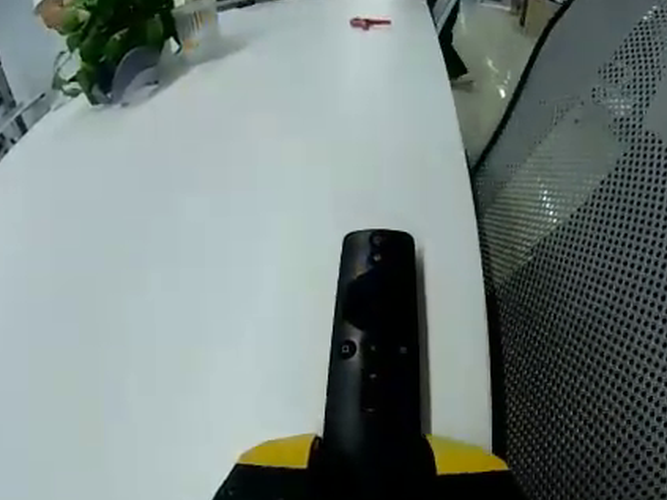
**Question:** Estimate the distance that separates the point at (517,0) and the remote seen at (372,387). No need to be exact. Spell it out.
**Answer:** Five thousand five hundred eighty-two millimetres.

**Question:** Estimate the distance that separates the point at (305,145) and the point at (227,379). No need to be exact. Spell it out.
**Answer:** One hundred eighty-five millimetres.

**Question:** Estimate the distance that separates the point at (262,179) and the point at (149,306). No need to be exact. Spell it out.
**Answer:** One hundred eighteen millimetres.

